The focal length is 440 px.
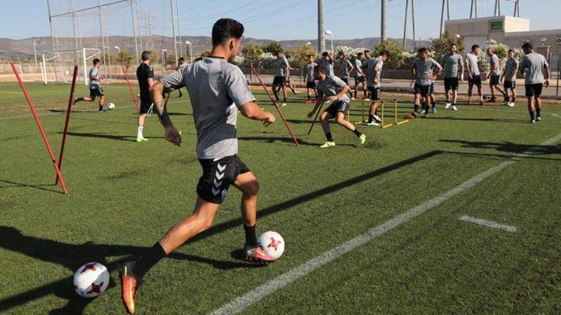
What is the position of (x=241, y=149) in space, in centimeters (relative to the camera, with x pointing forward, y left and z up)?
(913, 82, 16)

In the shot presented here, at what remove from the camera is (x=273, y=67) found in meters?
45.8

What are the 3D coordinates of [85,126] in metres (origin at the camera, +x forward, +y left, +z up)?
(13.44, 6.04, 0.95)

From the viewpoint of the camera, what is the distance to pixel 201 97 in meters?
3.32

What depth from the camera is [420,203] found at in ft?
17.8

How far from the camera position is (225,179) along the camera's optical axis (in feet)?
11.3

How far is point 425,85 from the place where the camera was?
43.4ft

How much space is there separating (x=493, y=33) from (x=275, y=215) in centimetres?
5636

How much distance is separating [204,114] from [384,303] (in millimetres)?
1983

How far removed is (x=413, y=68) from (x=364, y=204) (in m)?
9.07

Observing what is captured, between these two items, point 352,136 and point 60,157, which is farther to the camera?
point 352,136

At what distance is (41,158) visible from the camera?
8961 mm

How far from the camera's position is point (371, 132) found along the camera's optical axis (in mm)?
10812

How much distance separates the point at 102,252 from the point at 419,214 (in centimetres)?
345

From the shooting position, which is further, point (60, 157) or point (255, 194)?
point (60, 157)

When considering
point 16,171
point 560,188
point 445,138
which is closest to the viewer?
point 560,188

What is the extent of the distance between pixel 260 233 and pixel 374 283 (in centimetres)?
146

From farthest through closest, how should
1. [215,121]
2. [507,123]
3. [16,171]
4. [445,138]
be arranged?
[507,123] → [445,138] → [16,171] → [215,121]

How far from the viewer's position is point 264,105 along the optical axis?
59.9 feet

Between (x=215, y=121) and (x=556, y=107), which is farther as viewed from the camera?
(x=556, y=107)

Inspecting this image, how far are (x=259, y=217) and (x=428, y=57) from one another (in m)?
10.1

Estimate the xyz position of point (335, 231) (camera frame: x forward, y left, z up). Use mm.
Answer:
(4629, -587, -787)

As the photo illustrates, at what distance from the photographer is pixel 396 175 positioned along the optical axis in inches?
264
